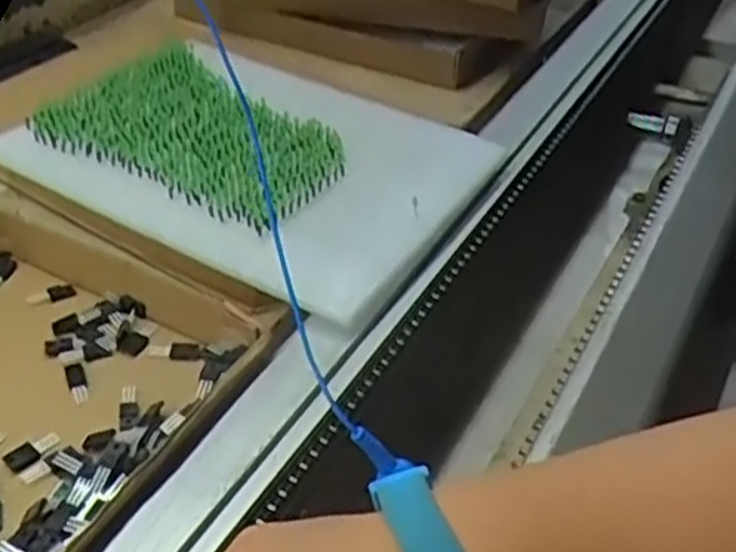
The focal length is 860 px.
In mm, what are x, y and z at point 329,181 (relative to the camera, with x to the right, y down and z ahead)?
(-25, -61, 559)

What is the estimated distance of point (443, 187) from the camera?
22.28 inches

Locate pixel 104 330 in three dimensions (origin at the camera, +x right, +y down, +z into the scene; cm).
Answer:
(-15.3, 3.2, 49.7)

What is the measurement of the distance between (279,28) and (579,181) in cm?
38.2

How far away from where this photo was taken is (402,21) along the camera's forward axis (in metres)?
0.730

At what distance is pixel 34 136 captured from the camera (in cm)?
59.3

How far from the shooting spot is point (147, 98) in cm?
62.4

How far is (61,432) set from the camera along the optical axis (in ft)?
1.446

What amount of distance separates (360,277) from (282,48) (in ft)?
1.291

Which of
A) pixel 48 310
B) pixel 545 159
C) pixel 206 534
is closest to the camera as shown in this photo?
pixel 206 534

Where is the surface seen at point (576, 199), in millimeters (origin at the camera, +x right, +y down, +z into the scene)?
(240, -88, 994)

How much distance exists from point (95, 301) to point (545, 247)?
67.7 centimetres

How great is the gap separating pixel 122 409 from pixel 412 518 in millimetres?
204

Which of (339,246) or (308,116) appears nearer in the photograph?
(339,246)

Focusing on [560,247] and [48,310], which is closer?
[48,310]

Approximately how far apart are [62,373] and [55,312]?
0.055 meters

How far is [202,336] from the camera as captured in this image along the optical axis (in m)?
0.496

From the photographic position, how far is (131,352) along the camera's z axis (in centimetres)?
49.2

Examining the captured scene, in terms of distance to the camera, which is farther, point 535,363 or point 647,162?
point 647,162

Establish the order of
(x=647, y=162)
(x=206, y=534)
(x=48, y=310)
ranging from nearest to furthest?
(x=206, y=534) → (x=48, y=310) → (x=647, y=162)

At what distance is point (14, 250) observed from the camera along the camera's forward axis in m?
0.553

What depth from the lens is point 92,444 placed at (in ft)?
1.428

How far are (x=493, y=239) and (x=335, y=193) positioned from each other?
1.927 feet
